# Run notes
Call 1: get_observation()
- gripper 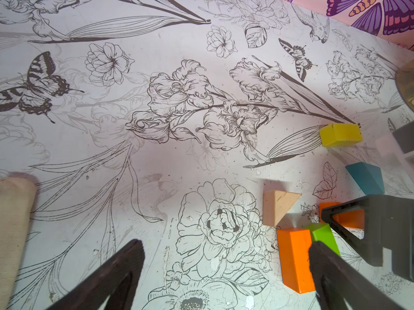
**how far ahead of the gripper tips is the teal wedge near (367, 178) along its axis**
About 0.175 m, forward only.

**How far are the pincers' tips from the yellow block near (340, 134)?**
Approximately 0.274 m.

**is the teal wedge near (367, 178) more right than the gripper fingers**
Yes

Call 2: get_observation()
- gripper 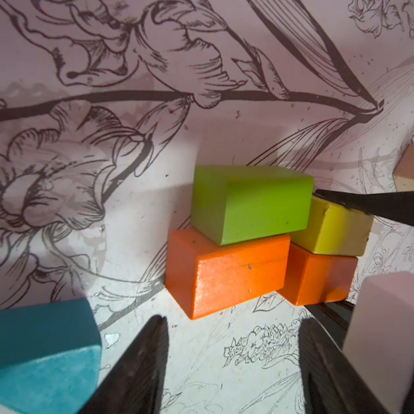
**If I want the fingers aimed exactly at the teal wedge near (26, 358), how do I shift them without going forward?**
Slide 0.066 m to the left and 0.001 m down.

